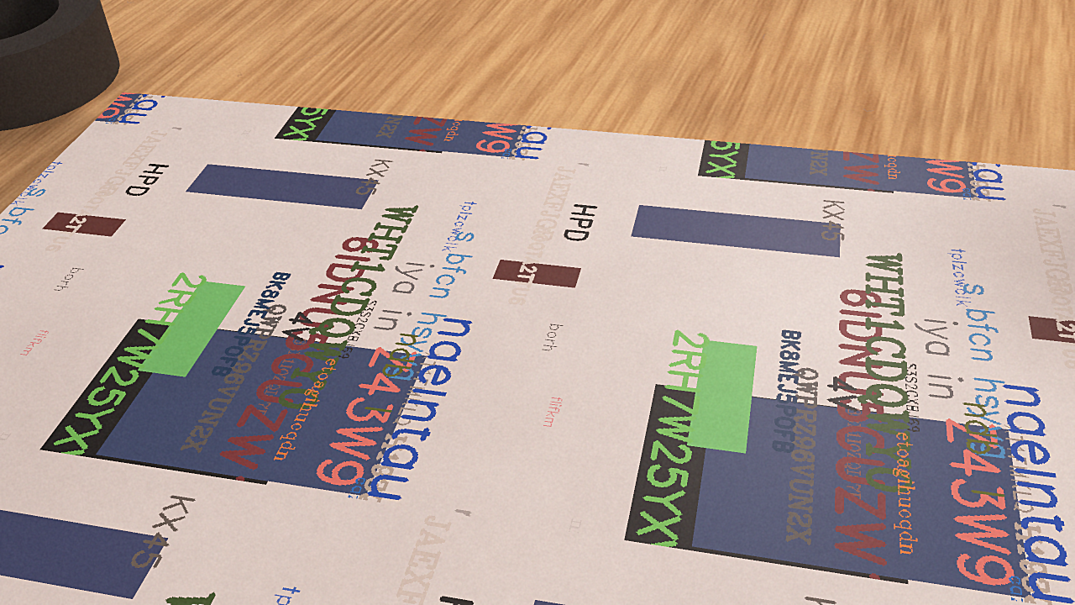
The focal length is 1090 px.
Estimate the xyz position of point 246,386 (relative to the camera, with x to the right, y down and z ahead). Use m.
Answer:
(-0.049, 0.014, 0.184)

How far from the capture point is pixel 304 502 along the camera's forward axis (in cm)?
16.4

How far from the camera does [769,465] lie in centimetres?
16.6

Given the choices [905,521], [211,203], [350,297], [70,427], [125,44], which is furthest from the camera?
[125,44]

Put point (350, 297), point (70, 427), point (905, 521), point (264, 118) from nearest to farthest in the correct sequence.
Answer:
point (905, 521) < point (70, 427) < point (350, 297) < point (264, 118)

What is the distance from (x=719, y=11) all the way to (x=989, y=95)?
0.078m

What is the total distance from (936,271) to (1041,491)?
2.03 inches

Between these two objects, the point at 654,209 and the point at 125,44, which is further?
the point at 125,44

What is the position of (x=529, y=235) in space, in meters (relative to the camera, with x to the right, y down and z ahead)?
(-0.002, -0.013, 0.213)

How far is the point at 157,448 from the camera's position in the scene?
174 millimetres

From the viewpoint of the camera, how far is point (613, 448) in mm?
170

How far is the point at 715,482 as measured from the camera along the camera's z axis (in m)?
0.164

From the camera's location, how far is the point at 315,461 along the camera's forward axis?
0.560 feet

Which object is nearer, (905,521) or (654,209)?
(905,521)

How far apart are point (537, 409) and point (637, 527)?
0.028m

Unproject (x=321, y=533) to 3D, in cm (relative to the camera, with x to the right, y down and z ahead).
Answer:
(-3.2, 3.4, 16.0)

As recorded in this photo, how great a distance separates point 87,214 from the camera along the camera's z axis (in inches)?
8.86

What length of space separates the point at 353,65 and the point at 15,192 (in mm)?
90

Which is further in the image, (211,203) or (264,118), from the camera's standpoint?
(264,118)

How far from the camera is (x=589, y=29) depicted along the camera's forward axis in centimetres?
30.0

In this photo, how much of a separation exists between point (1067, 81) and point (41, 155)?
250 millimetres

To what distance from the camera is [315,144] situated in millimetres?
242
